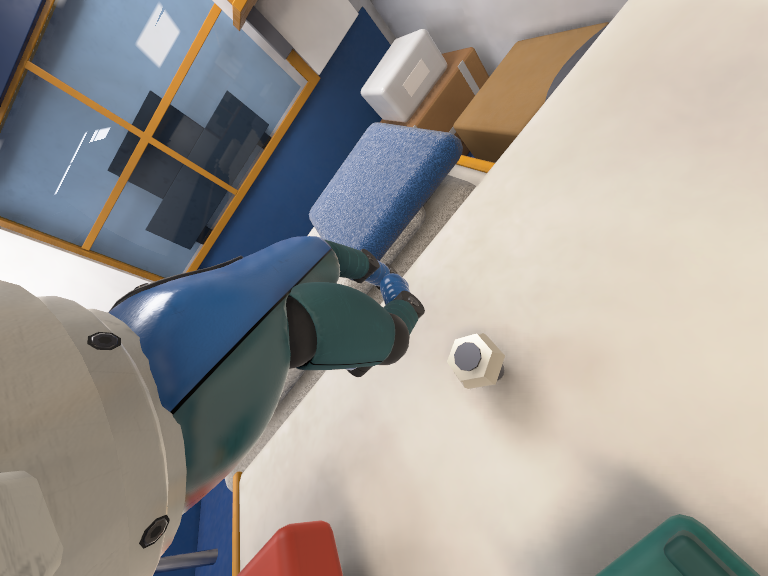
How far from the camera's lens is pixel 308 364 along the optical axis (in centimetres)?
8.9

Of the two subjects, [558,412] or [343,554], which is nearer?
[558,412]

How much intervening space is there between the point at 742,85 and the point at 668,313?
22.4cm

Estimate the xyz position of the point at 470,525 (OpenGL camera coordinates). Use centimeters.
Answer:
(7.9, -21.7, -26.2)

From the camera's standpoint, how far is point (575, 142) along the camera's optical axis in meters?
0.351

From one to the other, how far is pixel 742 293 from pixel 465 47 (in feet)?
6.725

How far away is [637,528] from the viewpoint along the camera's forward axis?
19.5 cm

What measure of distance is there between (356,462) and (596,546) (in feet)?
0.858

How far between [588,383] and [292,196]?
2.331m

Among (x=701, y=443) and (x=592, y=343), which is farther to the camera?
(x=592, y=343)

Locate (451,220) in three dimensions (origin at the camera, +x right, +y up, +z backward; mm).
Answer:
(105, 105, -448)

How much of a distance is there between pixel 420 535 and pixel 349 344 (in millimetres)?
306

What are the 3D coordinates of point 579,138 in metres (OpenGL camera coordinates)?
(0.238, 0.182, -0.350)

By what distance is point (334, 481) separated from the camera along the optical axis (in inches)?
15.46

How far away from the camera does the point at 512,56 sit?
1.343 metres

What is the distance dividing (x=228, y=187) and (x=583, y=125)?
220.2 cm

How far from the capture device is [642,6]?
365 mm

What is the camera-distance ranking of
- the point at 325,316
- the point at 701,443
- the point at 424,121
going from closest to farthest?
the point at 325,316 < the point at 701,443 < the point at 424,121

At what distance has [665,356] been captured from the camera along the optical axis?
220 millimetres

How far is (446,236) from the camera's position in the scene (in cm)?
43.9

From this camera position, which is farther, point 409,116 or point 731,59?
point 409,116

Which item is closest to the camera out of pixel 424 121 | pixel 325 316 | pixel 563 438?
pixel 325 316

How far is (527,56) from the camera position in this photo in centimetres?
126.7
